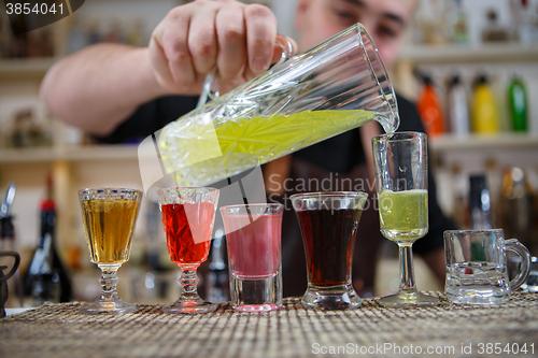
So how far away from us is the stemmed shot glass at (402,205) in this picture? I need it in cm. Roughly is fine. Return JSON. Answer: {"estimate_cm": 54}
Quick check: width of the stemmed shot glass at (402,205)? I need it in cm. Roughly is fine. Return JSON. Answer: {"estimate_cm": 4}
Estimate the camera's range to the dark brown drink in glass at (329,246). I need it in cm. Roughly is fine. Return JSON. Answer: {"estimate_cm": 52}
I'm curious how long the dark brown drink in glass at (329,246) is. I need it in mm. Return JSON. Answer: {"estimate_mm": 94}
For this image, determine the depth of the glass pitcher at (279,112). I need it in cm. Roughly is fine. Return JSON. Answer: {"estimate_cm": 55}
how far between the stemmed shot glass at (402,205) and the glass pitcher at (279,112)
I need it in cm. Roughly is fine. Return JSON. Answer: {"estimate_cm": 13}
